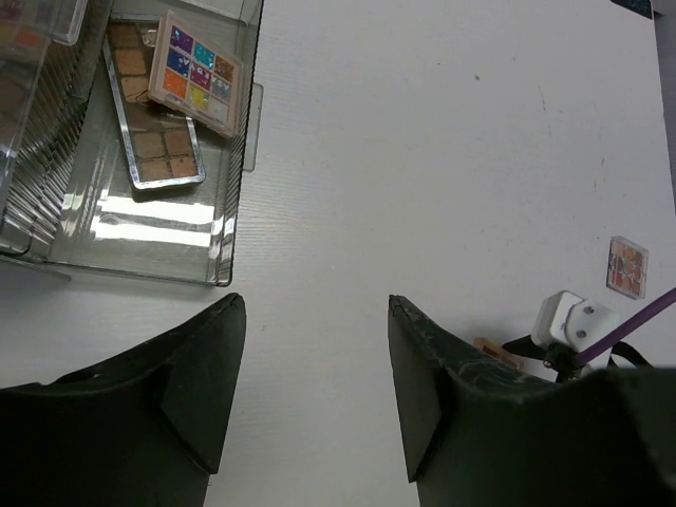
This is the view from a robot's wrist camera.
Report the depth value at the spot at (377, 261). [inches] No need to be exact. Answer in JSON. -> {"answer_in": 16}
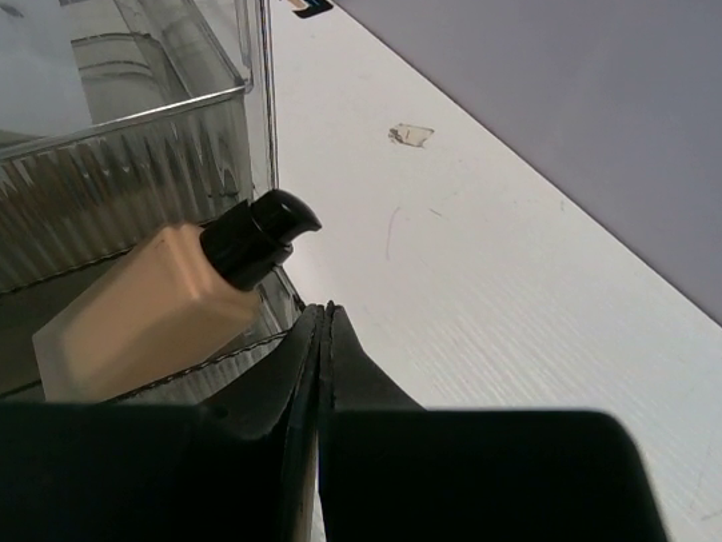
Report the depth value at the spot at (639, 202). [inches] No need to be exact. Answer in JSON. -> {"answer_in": 12}
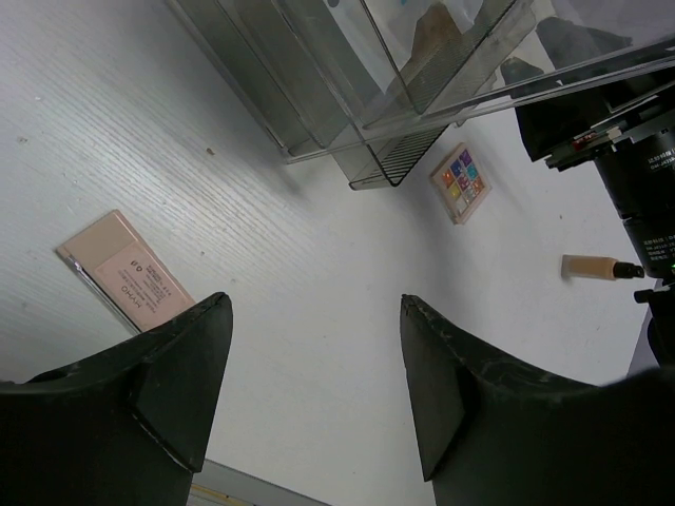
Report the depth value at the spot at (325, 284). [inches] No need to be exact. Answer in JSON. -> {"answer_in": 15}
